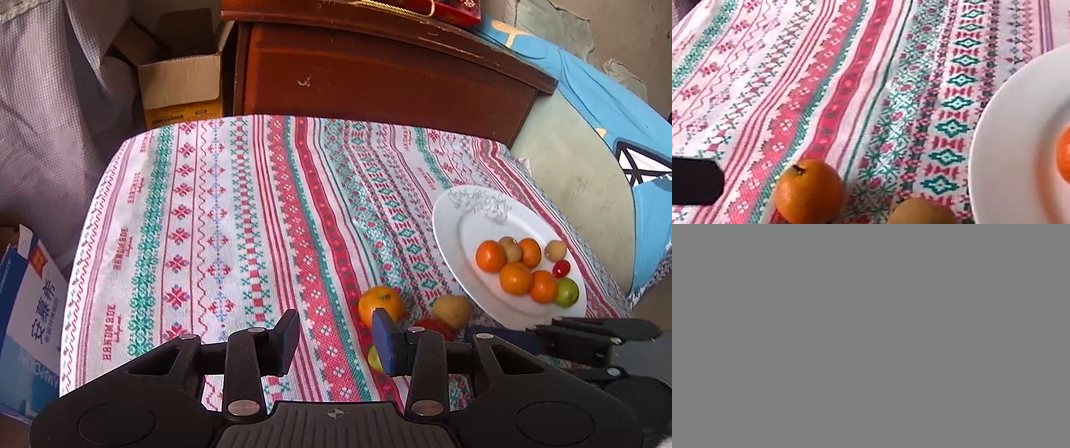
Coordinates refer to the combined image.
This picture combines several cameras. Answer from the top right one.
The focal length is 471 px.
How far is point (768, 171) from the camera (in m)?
0.255
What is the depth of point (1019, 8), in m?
0.306
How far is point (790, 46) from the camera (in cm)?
34.8
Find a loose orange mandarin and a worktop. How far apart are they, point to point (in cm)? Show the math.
Loose orange mandarin: pixel (810, 192), depth: about 20.9 cm
Worktop: pixel (878, 37), depth: about 32.3 cm
Difference across the image: about 10.6 cm
Depth difference = 32.3 - 20.9 = 11.4 cm
Total distance = sqrt(difference across the image^2 + depth difference^2) = sqrt(10.6^2 + 11.4^2) = 15.6 cm
